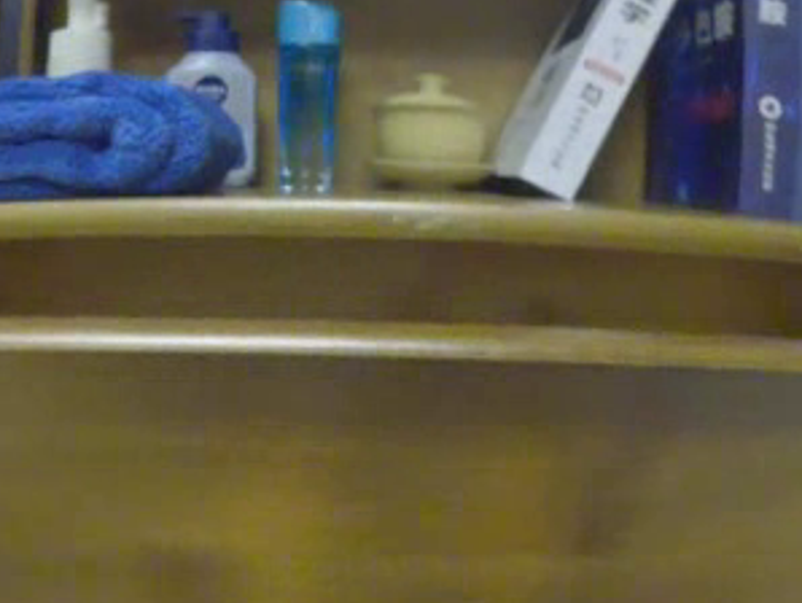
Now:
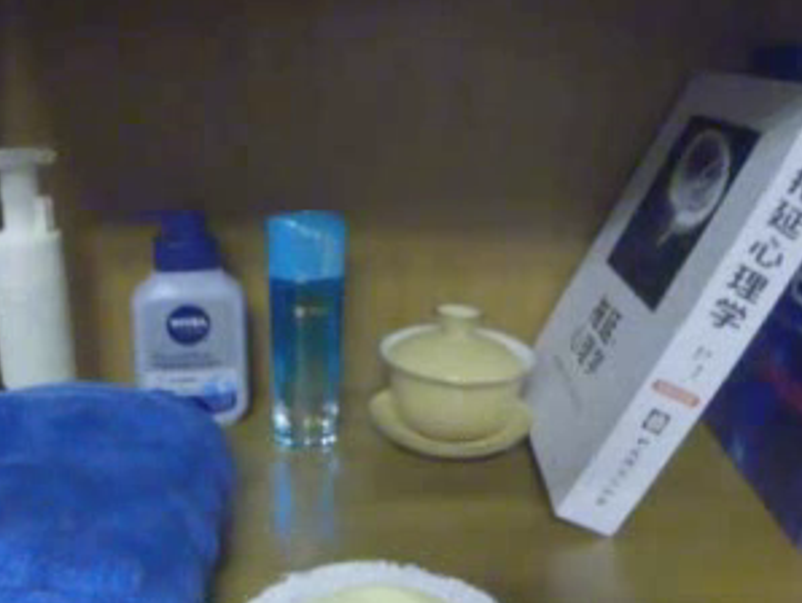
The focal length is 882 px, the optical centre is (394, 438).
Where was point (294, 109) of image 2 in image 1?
out of view
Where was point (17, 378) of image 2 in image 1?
hidden
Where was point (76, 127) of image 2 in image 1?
out of view
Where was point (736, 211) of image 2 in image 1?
out of view
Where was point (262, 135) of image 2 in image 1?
out of view
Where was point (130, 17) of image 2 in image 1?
out of view
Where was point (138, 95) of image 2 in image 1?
out of view
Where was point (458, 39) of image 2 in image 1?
out of view
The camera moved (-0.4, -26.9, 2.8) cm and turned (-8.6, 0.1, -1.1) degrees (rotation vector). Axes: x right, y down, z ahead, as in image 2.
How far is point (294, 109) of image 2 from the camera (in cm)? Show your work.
In image 1: out of view, so can't triangulate
Estimated depth ≈ 46.7 cm
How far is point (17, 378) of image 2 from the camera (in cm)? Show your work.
In image 1: hidden, so can't triangulate
Estimated depth ≈ 46.5 cm
